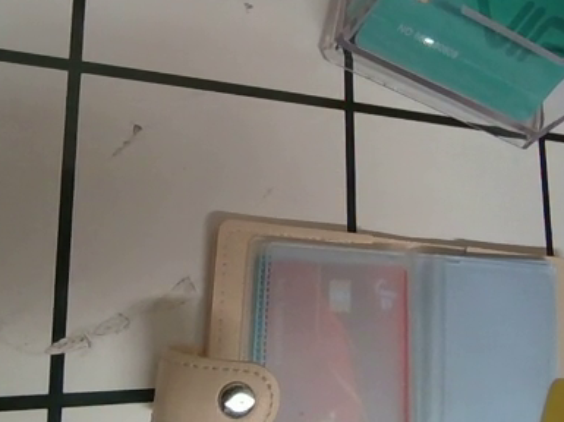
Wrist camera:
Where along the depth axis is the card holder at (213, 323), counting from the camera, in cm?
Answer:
About 18.2 cm
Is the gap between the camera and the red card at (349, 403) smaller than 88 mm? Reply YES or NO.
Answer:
NO
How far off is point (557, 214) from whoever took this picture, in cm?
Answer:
About 25.8 cm
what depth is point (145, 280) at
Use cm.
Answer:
About 17.7 cm
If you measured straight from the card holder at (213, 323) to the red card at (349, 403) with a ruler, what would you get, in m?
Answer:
About 0.054 m
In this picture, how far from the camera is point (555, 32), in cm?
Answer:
About 21.8 cm
